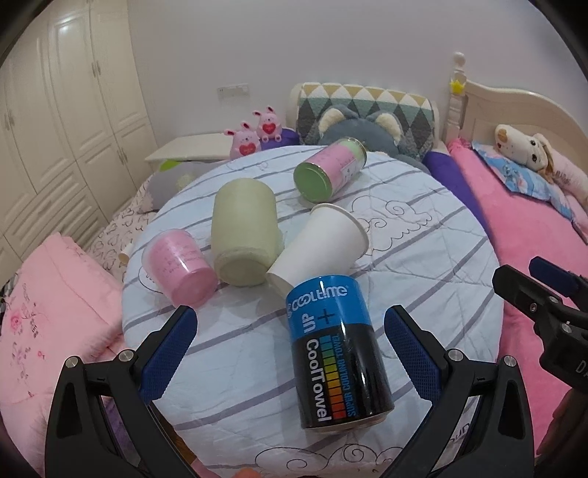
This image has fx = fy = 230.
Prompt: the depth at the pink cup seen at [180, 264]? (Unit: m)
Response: 0.196 m.

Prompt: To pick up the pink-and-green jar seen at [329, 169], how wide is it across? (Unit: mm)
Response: 63 mm.

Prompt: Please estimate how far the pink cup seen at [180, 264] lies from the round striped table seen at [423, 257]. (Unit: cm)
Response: 26.9 cm.

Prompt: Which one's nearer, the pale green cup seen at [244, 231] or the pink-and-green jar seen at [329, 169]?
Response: The pale green cup.

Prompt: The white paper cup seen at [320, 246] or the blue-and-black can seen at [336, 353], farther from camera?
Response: The white paper cup.

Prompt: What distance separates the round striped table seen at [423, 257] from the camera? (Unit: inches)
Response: 9.5 in.

